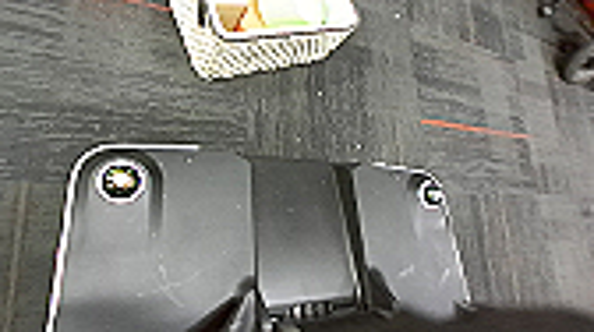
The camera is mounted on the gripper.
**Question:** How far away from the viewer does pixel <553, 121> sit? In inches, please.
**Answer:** about 59.2 inches

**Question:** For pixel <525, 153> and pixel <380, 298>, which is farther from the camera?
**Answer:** pixel <525, 153>

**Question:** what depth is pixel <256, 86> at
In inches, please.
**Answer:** about 32.7 inches

